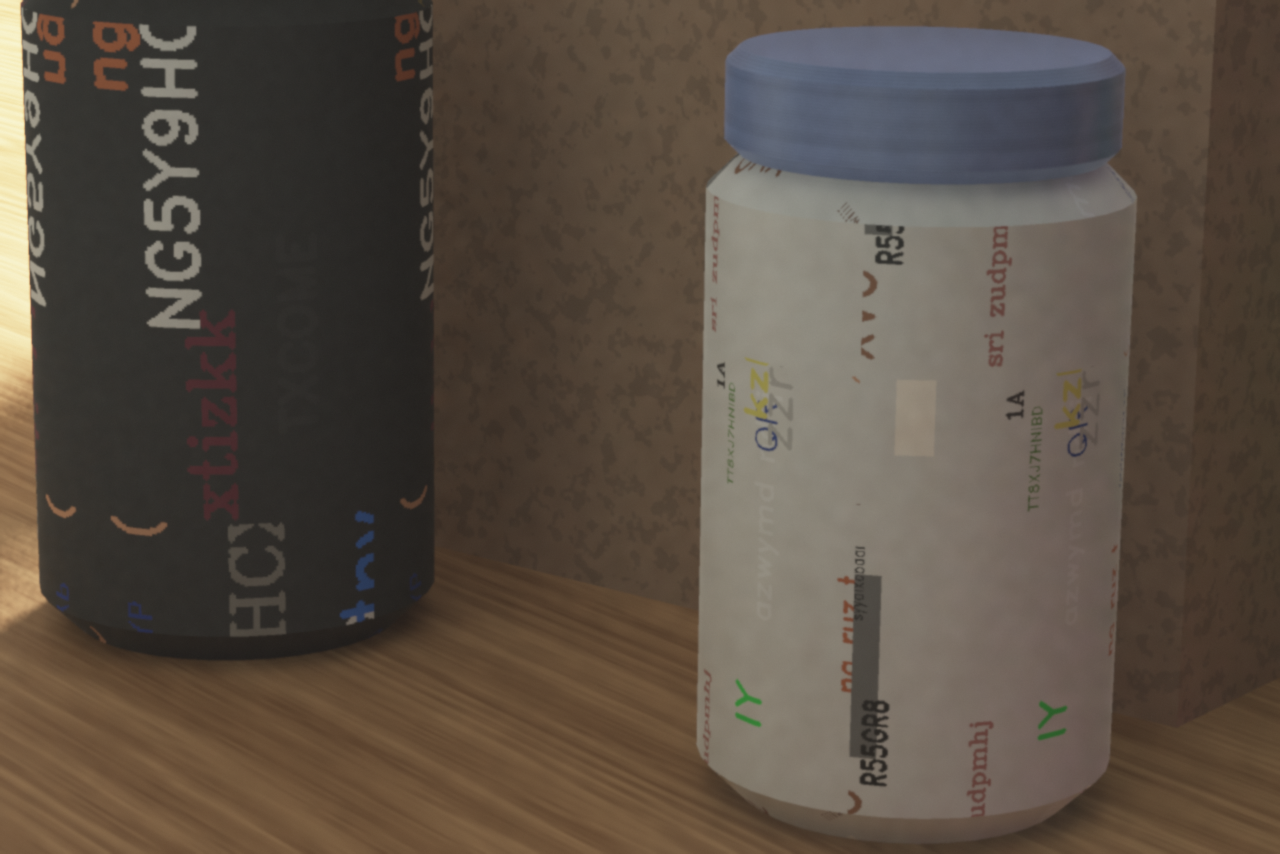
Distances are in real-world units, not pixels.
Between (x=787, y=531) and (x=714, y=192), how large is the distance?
0.05 metres

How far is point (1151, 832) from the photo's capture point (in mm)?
464

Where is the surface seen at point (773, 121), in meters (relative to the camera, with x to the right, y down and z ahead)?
(0.018, -0.041, 0.441)

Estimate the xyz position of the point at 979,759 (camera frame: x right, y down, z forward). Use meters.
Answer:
(0.047, 0.046, 0.450)

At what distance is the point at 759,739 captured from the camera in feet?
1.50

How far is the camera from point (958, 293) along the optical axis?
434 millimetres

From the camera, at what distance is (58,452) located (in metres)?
0.53

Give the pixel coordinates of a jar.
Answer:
[914,428]

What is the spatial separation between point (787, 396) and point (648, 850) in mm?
67

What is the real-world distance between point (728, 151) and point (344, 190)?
6.8cm

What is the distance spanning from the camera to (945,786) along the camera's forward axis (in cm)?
45.0

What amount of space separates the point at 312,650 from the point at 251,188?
0.262 ft

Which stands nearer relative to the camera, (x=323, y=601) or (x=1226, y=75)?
(x=1226, y=75)

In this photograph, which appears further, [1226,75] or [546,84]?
[546,84]

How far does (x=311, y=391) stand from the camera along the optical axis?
1.715 feet

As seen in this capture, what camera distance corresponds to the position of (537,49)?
567 millimetres

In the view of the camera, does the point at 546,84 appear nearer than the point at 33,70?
No

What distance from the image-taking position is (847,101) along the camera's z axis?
1.419ft
